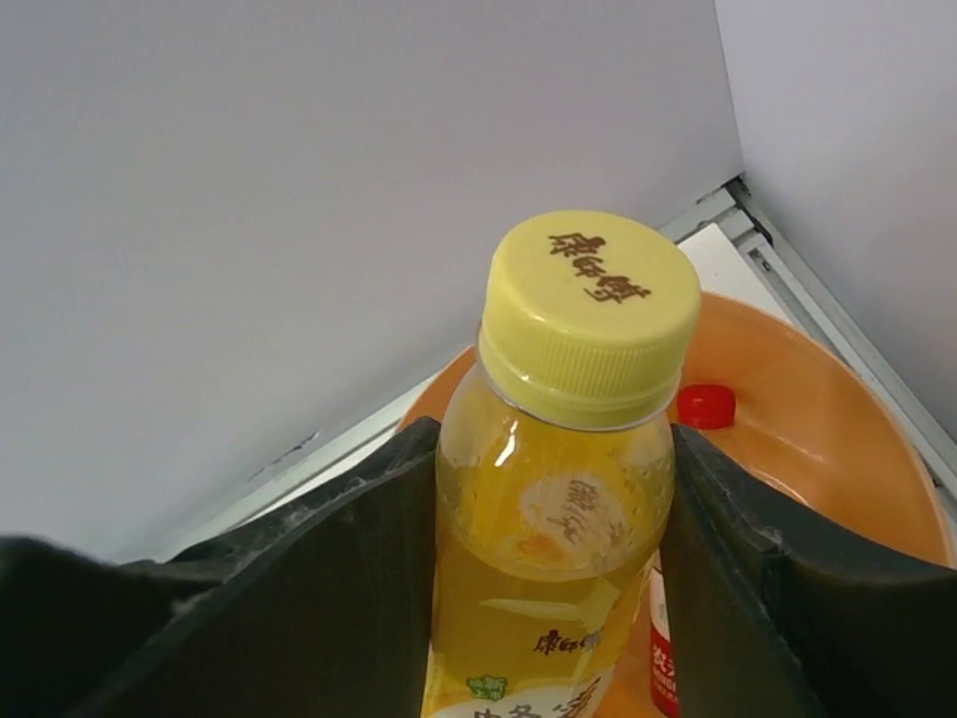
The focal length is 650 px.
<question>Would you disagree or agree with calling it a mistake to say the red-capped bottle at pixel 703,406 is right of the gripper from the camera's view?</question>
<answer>disagree</answer>
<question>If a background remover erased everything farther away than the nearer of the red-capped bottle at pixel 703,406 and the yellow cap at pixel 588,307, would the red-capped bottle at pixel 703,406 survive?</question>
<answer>no</answer>
